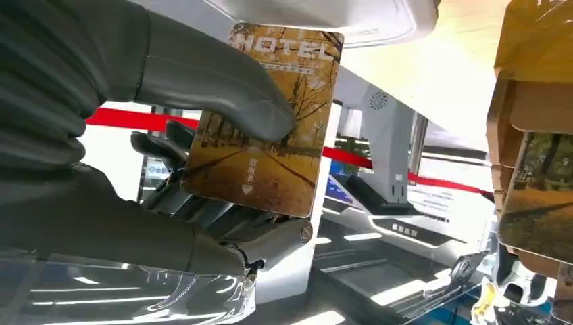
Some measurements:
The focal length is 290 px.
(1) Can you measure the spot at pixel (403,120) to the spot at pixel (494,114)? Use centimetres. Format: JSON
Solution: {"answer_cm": 141.5}
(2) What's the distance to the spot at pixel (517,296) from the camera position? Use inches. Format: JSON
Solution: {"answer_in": 60.1}
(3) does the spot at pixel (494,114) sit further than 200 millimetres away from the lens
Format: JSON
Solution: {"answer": false}
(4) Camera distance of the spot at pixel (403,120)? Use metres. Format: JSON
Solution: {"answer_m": 1.422}
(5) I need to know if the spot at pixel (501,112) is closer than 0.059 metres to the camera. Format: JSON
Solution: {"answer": false}
